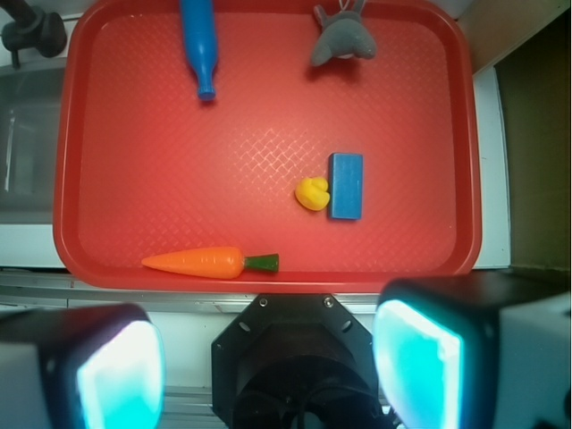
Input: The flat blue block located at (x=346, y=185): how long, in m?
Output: Roughly 0.060 m.
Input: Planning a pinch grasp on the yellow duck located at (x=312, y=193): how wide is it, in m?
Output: Roughly 0.031 m.
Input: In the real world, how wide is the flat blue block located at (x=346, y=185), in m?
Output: Roughly 0.032 m.
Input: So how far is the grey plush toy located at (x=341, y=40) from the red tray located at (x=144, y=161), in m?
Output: Roughly 0.213 m.
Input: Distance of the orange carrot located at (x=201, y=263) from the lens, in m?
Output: Roughly 0.256 m.
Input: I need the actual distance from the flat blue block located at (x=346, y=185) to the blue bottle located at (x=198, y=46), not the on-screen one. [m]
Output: Roughly 0.186 m.
